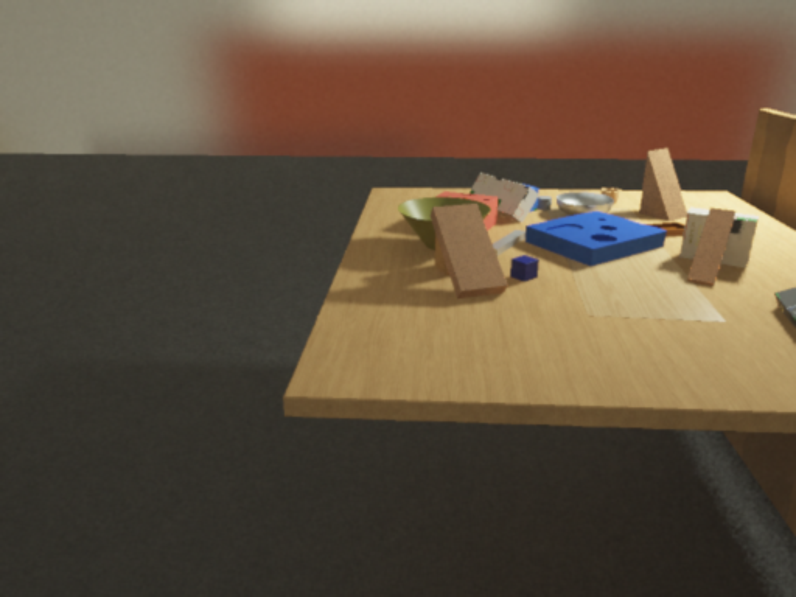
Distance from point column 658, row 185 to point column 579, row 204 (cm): 18.6
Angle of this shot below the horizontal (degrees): 23
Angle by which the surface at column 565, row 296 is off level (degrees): 0
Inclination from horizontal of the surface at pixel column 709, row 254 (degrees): 34
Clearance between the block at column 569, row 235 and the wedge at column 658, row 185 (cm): 17.1
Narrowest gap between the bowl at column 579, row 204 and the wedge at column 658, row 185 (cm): 7.3
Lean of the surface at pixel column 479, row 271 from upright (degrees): 54
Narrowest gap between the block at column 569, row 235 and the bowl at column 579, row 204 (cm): 2.6
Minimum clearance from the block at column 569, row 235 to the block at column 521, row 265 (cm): 12.5
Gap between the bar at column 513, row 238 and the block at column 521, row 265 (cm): 9.8
